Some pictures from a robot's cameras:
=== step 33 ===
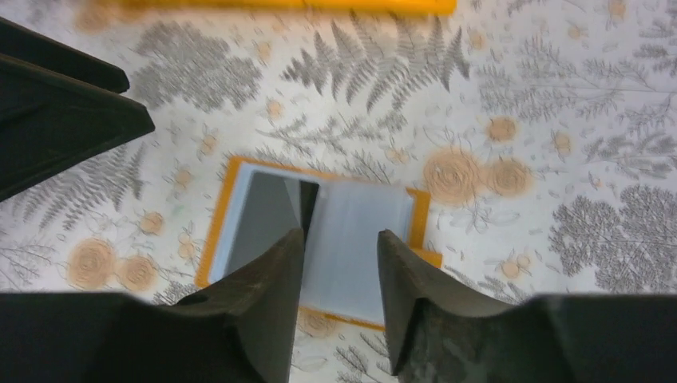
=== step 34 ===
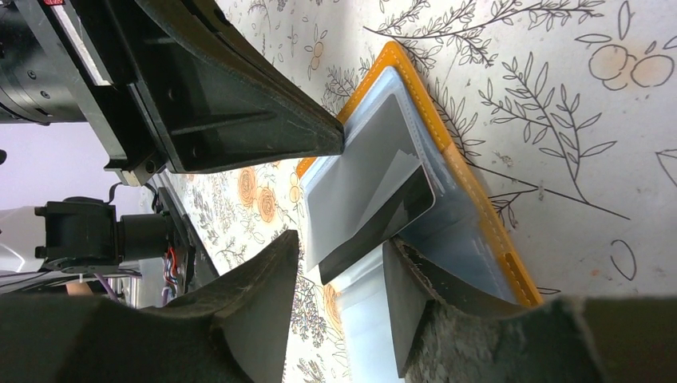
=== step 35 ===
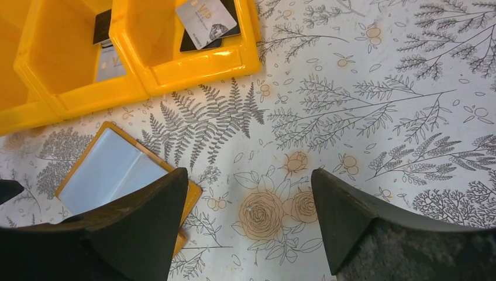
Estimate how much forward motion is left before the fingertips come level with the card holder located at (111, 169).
Something like 0.077 meters.
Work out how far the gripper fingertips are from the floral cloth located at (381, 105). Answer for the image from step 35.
My estimate: 0.144 meters.
